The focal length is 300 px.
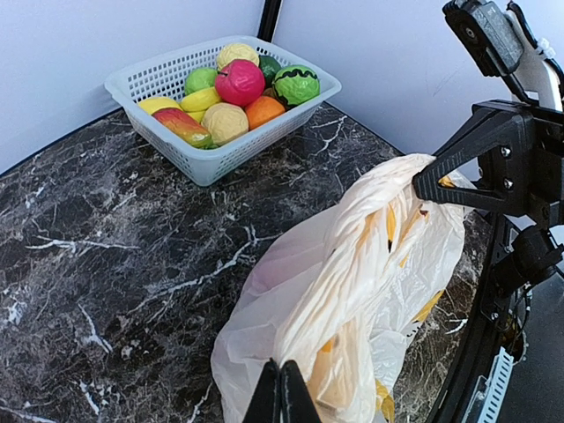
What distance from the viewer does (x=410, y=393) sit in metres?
0.306

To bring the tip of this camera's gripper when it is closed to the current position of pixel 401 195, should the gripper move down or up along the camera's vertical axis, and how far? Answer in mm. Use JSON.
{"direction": "up", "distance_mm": 64}

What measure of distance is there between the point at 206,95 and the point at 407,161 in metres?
0.383

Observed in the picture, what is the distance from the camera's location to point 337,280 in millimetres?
112

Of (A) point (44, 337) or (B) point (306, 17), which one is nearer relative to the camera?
(A) point (44, 337)

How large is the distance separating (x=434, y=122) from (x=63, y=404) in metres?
0.789

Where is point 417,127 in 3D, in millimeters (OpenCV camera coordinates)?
(323, -193, 615)

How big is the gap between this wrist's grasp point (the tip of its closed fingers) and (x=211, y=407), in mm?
236

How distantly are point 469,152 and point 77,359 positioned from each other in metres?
0.399

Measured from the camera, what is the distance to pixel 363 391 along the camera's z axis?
0.327ft

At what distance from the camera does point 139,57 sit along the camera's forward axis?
0.493 meters

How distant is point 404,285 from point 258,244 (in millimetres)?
240

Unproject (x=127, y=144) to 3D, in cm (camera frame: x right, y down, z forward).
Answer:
(-24.5, -11.3, 45.6)

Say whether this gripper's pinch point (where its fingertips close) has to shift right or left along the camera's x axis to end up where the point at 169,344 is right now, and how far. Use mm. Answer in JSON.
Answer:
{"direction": "left", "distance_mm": 117}

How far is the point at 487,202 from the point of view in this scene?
158 millimetres

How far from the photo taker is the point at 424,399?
30.2 centimetres

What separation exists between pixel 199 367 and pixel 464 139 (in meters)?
0.316

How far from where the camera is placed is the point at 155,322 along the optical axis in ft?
1.005

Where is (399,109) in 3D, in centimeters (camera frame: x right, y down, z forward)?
(28.5, -23.4, 62.0)

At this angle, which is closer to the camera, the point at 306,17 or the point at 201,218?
the point at 201,218

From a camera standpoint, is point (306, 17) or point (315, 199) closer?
point (315, 199)

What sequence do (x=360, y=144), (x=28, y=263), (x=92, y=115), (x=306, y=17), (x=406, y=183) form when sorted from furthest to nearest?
(x=306, y=17) → (x=360, y=144) → (x=92, y=115) → (x=28, y=263) → (x=406, y=183)

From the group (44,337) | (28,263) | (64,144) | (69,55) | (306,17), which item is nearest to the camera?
(44,337)

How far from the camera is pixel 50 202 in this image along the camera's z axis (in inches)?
14.12

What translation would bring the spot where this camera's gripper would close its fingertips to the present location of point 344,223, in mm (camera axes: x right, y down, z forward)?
(29, -49, 41)

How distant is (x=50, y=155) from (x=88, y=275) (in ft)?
0.810

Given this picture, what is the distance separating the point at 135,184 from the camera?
0.412 meters
